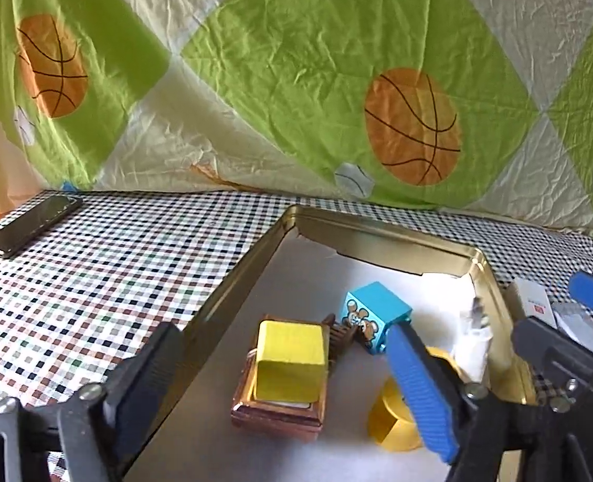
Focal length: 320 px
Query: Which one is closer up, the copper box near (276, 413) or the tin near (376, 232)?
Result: the copper box
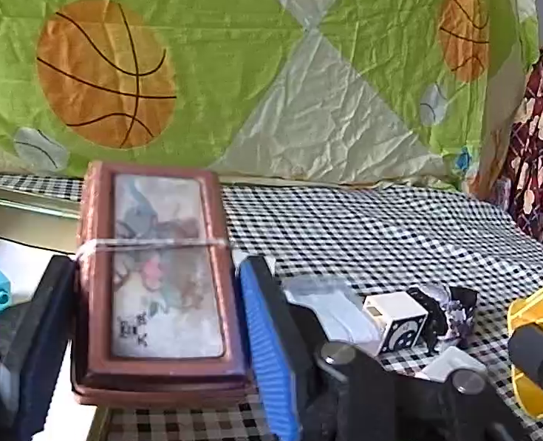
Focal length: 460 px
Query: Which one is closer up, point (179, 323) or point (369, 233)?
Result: point (179, 323)
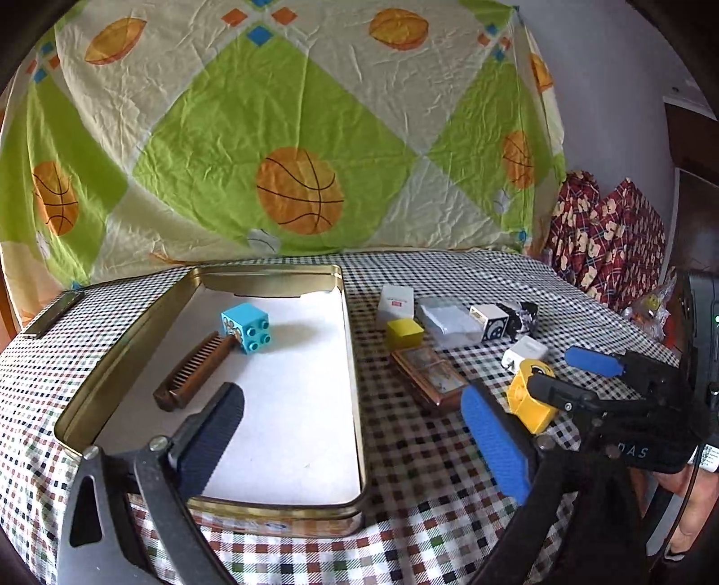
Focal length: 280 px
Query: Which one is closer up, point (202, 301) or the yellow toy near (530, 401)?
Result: the yellow toy near (530, 401)
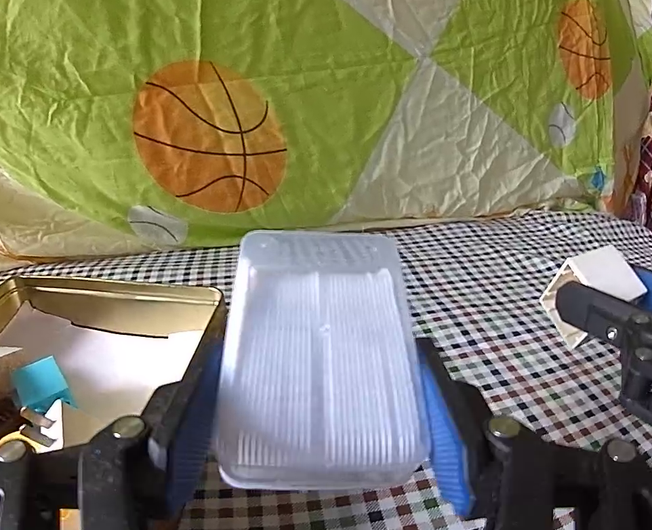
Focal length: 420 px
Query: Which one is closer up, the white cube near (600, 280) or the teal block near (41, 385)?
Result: the white cube
